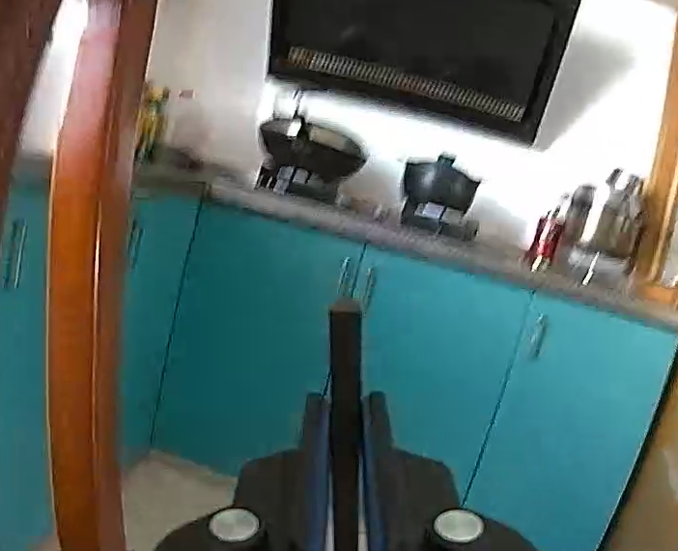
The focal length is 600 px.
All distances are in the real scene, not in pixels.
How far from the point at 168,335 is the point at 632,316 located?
46.04 inches

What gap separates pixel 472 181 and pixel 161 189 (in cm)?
85.0

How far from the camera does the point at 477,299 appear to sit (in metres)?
1.396

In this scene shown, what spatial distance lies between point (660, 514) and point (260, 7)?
1953 millimetres

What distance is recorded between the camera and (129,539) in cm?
116.7

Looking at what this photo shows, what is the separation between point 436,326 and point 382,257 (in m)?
0.208

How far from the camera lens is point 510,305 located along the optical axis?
1387 millimetres

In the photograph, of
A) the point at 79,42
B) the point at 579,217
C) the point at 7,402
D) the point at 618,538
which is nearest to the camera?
the point at 79,42

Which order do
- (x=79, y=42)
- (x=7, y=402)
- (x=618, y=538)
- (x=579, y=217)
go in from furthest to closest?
(x=579, y=217), (x=618, y=538), (x=7, y=402), (x=79, y=42)

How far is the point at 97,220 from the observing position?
0.259 meters

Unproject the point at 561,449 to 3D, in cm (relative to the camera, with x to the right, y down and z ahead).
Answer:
(56.6, 44.4, 140.2)

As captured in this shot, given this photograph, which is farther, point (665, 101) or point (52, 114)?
point (665, 101)

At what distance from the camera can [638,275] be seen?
70.13 inches

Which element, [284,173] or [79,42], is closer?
[79,42]

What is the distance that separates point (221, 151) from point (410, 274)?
2.866 ft

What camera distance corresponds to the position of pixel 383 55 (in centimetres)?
173.5

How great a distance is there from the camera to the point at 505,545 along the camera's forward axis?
7.5 cm

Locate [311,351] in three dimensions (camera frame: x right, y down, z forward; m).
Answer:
(-0.068, 0.187, 1.463)

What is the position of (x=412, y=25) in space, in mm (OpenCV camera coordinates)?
(218, -737, 1648)

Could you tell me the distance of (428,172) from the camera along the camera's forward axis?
161.2 cm

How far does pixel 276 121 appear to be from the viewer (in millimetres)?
1566

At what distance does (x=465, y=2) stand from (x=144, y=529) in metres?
1.613

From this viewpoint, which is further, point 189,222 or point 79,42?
point 189,222
